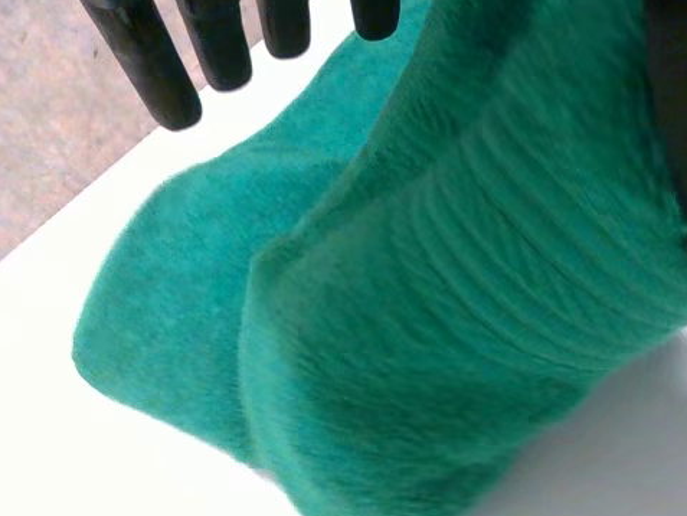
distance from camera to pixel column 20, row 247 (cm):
65.2
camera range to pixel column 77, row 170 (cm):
66.7
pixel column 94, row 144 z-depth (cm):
66.3
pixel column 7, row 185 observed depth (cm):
64.8
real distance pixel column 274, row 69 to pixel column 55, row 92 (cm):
25.5
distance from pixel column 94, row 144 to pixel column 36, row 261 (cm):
15.9
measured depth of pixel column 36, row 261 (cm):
57.7
